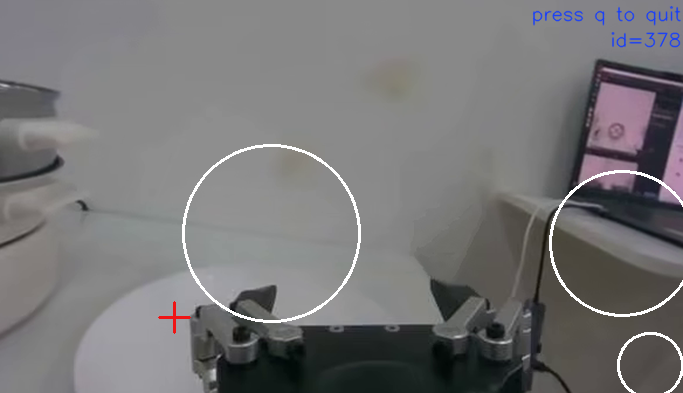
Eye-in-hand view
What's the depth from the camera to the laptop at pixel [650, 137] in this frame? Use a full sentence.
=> The laptop at pixel [650, 137] lies at roughly 0.705 m from the camera.
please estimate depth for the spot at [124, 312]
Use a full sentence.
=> The distance from the camera to the spot at [124, 312] is 0.376 m.
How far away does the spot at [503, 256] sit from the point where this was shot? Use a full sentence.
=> The depth of the spot at [503, 256] is 0.782 m.
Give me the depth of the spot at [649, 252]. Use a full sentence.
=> The camera is separated from the spot at [649, 252] by 0.432 m.
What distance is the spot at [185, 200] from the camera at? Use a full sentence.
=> The distance from the camera to the spot at [185, 200] comes out to 0.706 m.
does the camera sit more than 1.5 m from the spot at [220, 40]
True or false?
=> False.
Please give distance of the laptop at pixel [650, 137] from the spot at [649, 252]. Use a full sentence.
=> From the laptop at pixel [650, 137] to the spot at [649, 252] it is 0.389 m.
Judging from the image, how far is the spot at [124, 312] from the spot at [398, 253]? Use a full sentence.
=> The spot at [124, 312] and the spot at [398, 253] are 0.492 m apart.
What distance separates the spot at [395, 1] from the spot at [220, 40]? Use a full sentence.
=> Going straight from the spot at [395, 1] to the spot at [220, 40] covers 0.312 m.
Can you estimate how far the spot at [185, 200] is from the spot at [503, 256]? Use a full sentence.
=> Measured point to point, the spot at [503, 256] and the spot at [185, 200] are 0.632 m apart.
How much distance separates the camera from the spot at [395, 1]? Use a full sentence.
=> The camera depth at the spot at [395, 1] is 0.670 m.
